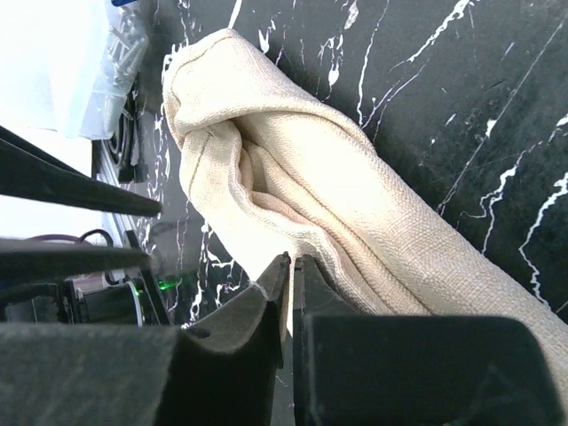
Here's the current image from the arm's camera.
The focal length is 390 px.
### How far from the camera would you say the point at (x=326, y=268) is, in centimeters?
13.3 cm

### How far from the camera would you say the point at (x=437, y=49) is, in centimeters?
11.1 cm

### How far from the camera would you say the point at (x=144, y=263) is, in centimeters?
14.4 cm

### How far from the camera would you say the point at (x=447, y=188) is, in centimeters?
11.3 cm

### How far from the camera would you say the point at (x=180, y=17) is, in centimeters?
27.7 cm

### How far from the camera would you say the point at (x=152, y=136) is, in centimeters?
36.4 cm

